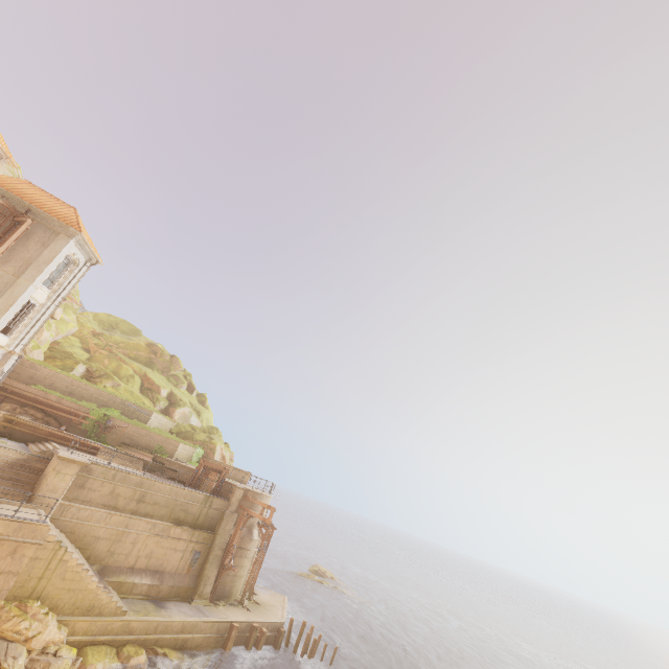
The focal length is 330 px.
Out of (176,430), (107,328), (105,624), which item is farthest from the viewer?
(107,328)

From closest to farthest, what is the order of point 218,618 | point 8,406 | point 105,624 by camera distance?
1. point 105,624
2. point 218,618
3. point 8,406

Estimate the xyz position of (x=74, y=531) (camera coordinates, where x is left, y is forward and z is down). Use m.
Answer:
(13.69, 17.62, 10.38)

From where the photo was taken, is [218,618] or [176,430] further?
[176,430]

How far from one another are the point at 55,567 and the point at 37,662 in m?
3.22

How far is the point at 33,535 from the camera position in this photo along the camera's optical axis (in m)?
14.5

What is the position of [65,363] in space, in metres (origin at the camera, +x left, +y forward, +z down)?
(23.03, 28.62, 2.46)

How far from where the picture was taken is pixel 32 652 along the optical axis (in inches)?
542

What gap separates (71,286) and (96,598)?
19.8 meters

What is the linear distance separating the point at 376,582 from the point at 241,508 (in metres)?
56.1

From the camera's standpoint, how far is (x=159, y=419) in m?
30.5

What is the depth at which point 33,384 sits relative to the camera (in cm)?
2420

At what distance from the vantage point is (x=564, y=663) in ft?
184

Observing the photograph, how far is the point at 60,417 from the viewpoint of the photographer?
78.9 feet

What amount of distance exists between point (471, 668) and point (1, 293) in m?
55.0

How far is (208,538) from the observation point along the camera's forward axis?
74.9ft

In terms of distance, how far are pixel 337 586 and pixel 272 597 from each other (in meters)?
22.8

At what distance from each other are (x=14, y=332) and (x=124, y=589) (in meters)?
17.2

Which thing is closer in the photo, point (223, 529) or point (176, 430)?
point (223, 529)

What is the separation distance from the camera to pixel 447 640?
1732 inches

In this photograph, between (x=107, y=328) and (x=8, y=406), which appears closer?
(x=8, y=406)

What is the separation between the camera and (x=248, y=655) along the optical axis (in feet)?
68.6

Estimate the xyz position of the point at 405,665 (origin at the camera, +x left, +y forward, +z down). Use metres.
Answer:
(-6.50, 30.80, 30.46)
